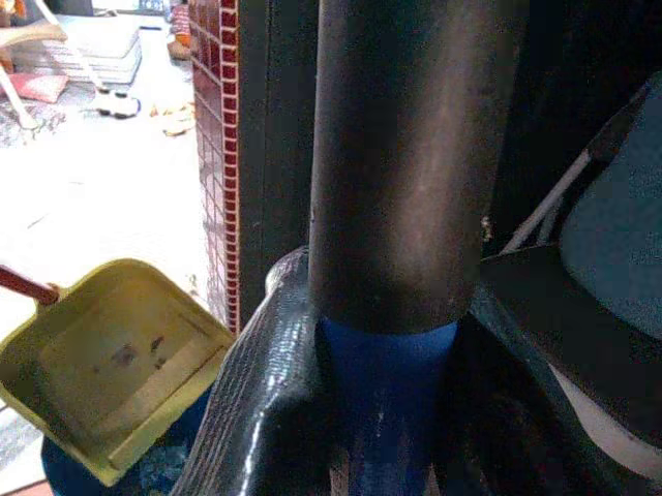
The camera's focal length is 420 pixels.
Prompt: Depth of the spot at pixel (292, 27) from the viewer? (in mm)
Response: About 491 mm

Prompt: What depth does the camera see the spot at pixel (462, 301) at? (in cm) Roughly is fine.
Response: About 6 cm

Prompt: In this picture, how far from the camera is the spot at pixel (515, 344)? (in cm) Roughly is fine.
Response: About 6 cm

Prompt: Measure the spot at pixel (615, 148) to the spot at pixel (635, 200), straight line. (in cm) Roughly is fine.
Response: About 12 cm

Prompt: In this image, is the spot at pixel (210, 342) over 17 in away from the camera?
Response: Yep

